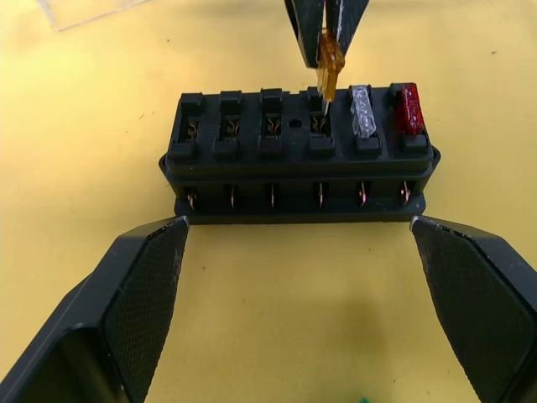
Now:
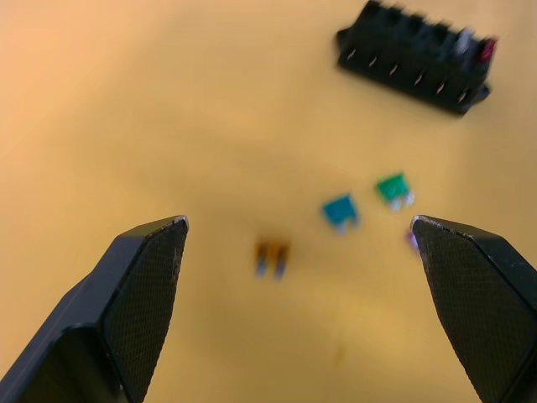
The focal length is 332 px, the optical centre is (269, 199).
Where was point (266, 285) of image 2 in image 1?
out of view
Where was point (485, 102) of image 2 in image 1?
[436, 175]
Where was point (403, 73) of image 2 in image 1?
[290, 197]
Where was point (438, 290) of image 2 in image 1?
on the gripper
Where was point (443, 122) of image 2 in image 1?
[392, 244]
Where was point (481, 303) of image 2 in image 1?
on the gripper
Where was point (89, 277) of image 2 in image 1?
on the gripper
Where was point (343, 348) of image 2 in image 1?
out of view
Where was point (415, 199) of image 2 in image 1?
out of view
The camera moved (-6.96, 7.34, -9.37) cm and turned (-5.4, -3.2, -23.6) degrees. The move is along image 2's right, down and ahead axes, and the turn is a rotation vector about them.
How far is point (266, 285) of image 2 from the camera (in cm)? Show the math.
Match in image 1: out of view, so can't triangulate
Depth by eye ≈ 15.8 cm
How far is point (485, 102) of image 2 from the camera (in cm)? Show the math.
Match in image 1: (436, 175)
Lens distortion: small
With the camera's turn undone = (436, 175) rotated by (5.4, 3.2, 23.6) degrees = (462, 218)
Parallax in y = 218 - 102 = 116 px
Pixels from centre = 218 - 199 = 19 px
Depth = (focal length · move down - pixels from centre · move ahead) / parallax = (332 · 7.34 - 19 · (-9.37)) / 116 = (2436.88 - (-178.03)) / 116 = 2614.91 / 116 = 22.5 cm
